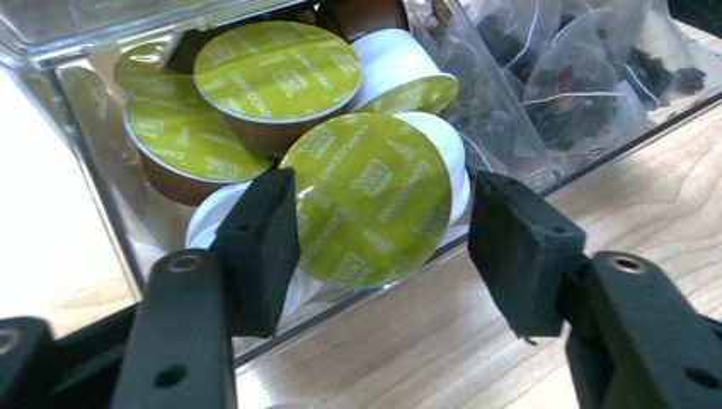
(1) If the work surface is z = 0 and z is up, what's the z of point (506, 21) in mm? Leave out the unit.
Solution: 79
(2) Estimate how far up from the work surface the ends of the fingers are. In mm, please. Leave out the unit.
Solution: 90
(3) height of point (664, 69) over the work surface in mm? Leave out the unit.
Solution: 65
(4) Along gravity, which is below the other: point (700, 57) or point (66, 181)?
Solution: point (66, 181)
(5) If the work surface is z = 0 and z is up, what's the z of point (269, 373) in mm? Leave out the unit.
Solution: 0
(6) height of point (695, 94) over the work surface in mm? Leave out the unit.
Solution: 60
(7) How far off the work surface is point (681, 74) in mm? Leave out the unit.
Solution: 64
